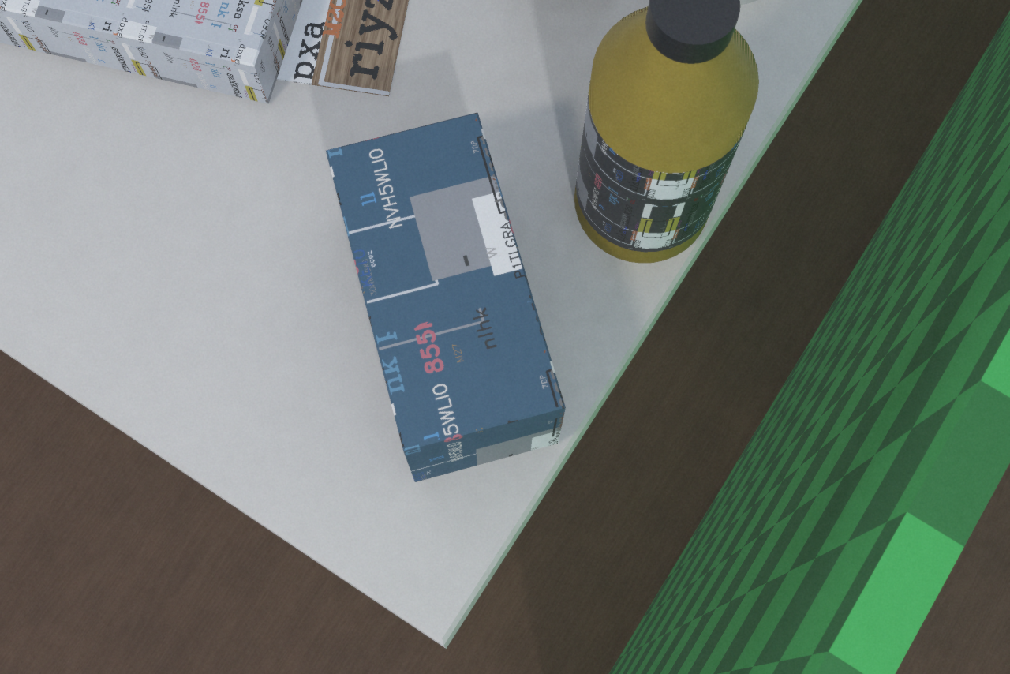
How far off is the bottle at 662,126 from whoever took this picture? 18.1in.
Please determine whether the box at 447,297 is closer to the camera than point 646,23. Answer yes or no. No
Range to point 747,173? Point 747,173 sits about 23.5in away.
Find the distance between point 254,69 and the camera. The depth is 22.4in.
